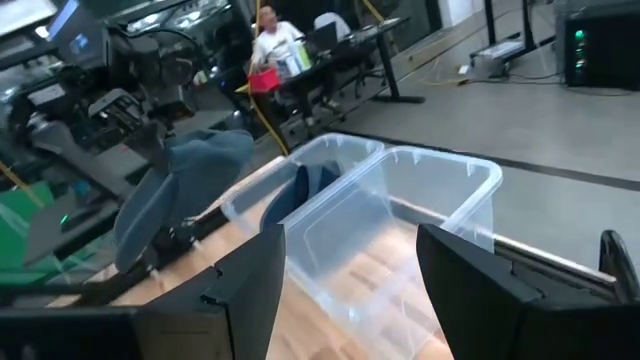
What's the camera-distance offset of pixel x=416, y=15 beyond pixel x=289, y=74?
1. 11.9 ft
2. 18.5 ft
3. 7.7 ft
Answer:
3
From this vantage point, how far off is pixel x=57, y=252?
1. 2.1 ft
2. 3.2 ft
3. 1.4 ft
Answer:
2
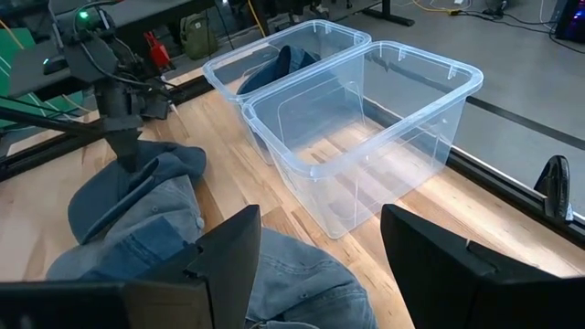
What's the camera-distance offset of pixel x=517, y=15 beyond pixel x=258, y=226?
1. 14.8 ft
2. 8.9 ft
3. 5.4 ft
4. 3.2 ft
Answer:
2
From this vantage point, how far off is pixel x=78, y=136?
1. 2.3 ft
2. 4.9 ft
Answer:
1
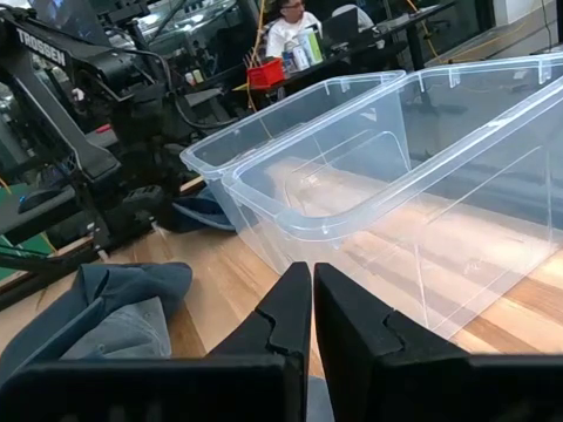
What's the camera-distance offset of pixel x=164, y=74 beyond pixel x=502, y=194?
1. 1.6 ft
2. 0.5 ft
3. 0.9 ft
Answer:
3
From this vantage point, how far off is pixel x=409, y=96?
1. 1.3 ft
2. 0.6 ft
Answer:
1
